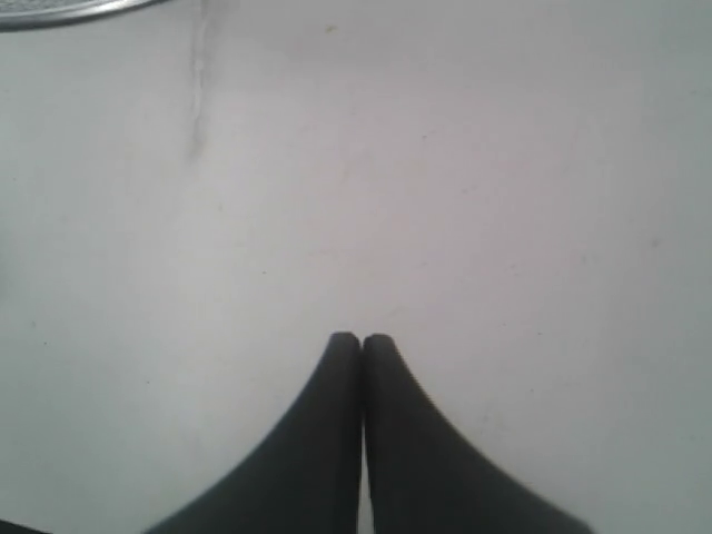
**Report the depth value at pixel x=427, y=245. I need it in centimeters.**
Roughly 23.7 cm.

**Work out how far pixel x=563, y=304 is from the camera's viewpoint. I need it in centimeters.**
Roughly 22.6 cm.

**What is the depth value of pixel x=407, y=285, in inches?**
Roughly 9.5 in.

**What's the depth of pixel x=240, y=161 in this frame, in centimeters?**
Roughly 25.5 cm.

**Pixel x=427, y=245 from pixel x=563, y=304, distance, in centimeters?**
Roughly 6.0 cm.

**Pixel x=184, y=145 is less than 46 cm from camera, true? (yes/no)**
Yes.

